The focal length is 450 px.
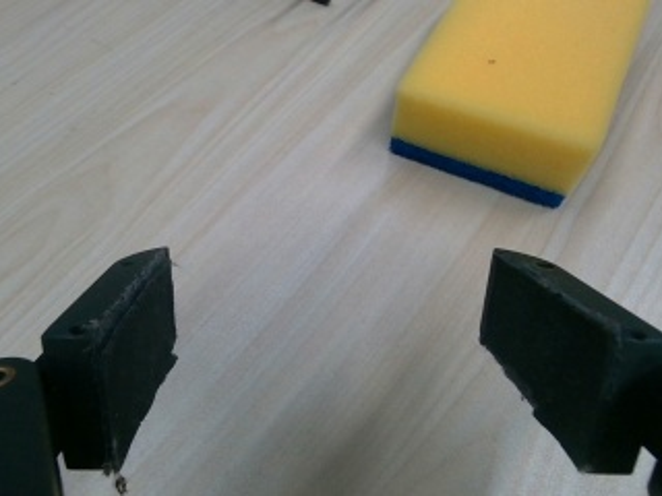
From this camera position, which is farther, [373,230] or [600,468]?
[373,230]

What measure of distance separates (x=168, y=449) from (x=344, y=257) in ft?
0.291

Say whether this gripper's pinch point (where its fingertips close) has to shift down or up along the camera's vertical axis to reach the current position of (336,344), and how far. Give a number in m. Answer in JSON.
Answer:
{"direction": "down", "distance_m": 0.025}

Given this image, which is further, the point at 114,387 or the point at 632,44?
the point at 632,44

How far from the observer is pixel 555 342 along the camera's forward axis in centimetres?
8.1

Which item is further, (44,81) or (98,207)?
(44,81)

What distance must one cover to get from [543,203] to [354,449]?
0.373 ft

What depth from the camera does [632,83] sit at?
0.209 metres

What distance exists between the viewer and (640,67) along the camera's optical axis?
21.4 cm

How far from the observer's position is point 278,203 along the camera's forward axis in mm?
183

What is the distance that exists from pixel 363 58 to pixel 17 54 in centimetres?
19.5

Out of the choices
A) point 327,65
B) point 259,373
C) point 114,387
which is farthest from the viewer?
point 327,65

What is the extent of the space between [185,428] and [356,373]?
5.8 centimetres

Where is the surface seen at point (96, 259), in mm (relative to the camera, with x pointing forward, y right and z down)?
(172, -94, 5)

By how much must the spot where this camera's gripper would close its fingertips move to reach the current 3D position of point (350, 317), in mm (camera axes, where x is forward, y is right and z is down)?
(45, 8, 17)

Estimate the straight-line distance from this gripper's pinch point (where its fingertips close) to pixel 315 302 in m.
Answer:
0.049

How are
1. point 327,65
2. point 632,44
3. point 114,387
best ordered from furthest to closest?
point 327,65
point 632,44
point 114,387

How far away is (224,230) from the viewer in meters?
0.177

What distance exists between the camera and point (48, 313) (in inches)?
6.34

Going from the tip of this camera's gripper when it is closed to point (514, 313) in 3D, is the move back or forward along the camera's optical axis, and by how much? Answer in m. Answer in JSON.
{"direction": "back", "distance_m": 0.022}

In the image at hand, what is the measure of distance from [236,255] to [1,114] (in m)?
0.158

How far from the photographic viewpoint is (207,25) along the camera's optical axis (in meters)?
0.244

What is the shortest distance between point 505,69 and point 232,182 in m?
0.113

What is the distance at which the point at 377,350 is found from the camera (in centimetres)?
15.3

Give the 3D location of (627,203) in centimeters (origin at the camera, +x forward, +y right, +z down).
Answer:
(17.9, 11.1, -1.7)

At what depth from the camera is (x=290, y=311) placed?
0.525ft

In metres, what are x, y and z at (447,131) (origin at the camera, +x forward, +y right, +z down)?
(0.169, 0.042, -0.043)
